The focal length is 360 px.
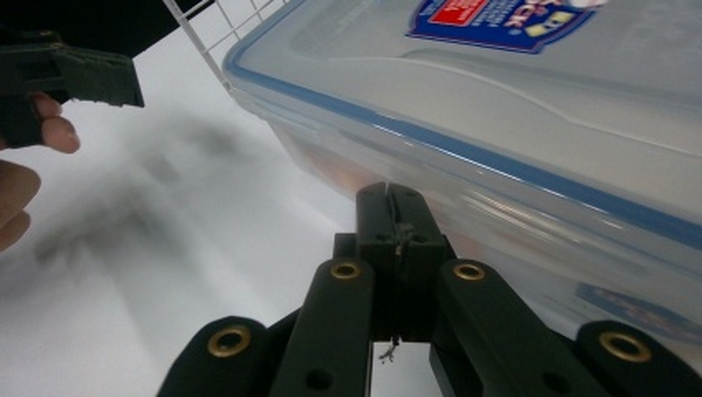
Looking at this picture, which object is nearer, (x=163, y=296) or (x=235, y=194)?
(x=163, y=296)

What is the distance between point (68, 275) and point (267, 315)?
14.8 centimetres

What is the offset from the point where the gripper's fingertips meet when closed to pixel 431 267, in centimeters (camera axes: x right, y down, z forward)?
(0.9, 0.8, -3.4)

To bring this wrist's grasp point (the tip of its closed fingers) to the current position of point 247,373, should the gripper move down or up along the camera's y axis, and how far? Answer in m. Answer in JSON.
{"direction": "down", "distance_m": 0.019}

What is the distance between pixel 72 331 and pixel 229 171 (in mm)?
123

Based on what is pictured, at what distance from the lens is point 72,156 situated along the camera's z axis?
0.32 metres

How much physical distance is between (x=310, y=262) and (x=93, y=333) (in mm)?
124

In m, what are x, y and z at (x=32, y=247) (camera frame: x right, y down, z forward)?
(-0.223, 0.035, 0.251)

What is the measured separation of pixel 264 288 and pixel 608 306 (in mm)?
138

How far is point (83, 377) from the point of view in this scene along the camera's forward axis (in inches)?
6.84

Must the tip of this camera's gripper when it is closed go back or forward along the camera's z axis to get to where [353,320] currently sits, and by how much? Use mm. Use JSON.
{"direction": "back", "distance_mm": 54}

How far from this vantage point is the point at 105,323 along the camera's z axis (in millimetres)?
191

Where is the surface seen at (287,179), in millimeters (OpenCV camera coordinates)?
(-38, -11, 218)

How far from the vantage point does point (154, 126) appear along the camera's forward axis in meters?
0.31

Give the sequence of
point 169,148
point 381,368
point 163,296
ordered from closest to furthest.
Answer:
point 381,368
point 163,296
point 169,148

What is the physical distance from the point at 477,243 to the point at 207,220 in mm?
165

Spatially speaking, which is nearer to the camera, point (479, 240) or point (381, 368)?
point (479, 240)

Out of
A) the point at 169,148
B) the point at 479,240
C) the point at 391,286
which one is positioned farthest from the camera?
the point at 169,148

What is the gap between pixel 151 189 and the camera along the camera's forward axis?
0.826ft

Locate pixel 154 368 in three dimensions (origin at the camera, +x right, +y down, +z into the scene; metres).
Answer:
(-0.091, 0.079, 0.166)

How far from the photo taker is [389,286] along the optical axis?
0.08 meters

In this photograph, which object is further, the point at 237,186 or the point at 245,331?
the point at 237,186

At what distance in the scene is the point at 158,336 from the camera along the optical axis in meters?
0.18

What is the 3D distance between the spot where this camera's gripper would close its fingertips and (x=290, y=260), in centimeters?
8.3

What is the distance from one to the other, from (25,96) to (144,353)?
0.14 metres

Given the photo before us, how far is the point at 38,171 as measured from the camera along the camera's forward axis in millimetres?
317

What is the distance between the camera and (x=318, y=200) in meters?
0.20
